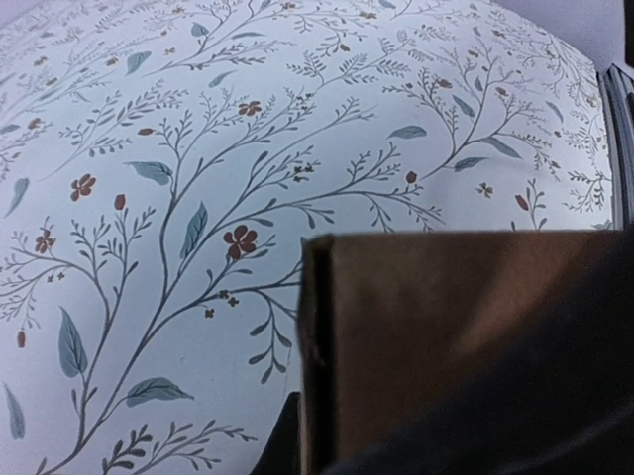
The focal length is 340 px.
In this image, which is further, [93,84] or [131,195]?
[93,84]

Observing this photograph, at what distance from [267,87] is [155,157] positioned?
83 millimetres

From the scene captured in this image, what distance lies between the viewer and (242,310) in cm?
12.8

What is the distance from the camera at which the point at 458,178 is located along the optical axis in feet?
0.569

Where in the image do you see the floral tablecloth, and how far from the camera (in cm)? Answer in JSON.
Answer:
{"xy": [198, 149], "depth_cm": 16.7}

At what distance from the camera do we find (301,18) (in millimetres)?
255

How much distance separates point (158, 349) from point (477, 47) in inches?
13.77

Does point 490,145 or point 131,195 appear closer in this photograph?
point 131,195

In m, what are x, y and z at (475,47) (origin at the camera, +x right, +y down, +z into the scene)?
(0.155, -0.179, 0.267)

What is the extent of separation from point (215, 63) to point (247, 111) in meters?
0.061

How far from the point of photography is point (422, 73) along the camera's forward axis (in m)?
0.225

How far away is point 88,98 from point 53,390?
18.7 cm

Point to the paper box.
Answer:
[435, 336]

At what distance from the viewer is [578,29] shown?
34.5 centimetres

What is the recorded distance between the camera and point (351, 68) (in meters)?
0.217

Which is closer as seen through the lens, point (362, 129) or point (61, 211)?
point (61, 211)

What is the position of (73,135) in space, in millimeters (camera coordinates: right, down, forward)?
(-150, -61, 169)

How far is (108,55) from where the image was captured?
0.215 m

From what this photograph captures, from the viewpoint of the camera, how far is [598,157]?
207 mm
